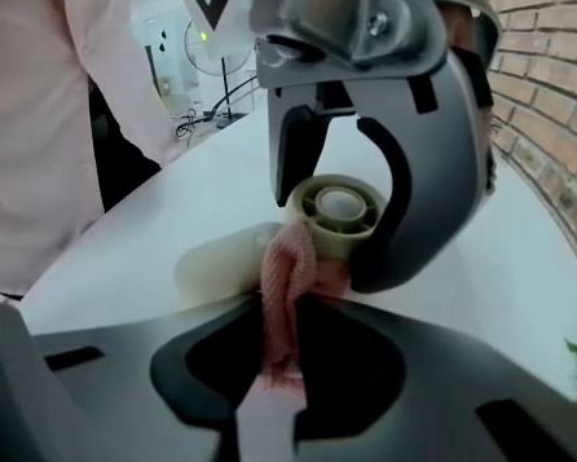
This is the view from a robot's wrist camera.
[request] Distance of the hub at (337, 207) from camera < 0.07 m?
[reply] No.
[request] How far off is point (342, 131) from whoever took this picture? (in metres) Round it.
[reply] 0.31 m.
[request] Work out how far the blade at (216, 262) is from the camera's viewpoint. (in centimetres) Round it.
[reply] 10 cm.
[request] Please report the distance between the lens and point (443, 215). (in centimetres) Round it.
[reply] 7 cm.
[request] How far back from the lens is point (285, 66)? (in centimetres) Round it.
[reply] 9 cm.
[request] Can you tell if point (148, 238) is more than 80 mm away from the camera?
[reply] Yes.
